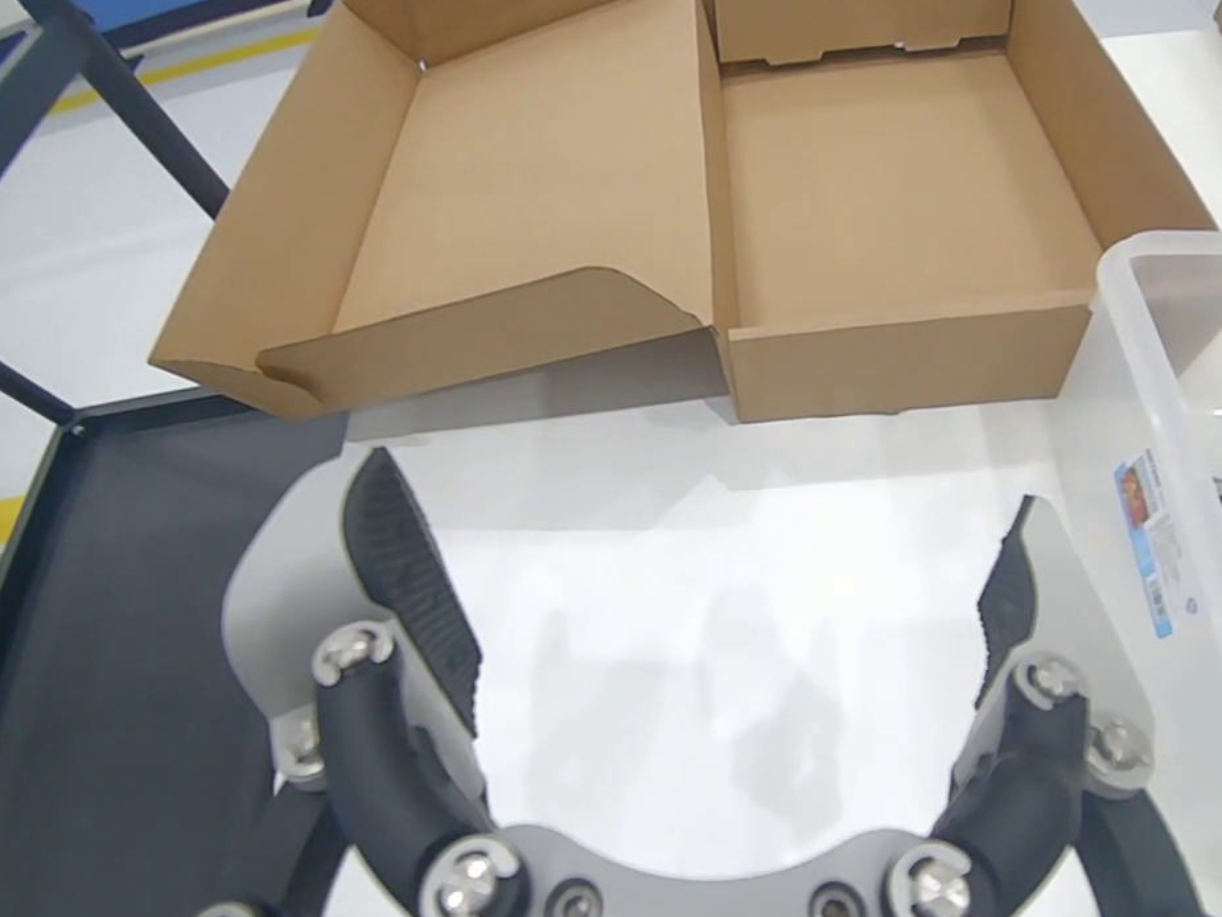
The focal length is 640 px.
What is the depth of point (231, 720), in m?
0.445
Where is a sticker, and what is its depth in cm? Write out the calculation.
Position in the image: (1152, 529)
Edge pixels: (1133, 461), (1173, 608)
Apparent span = sqrt((1173 - 1133)^2 + (608 - 461)^2) = 152 px
Physical span ≈ 4.8 cm
Distance from the camera = focal length * physical span / apparent span = 640 * 4.8 / 152 = 20.2 cm
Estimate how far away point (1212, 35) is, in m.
0.399
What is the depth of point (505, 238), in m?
0.304
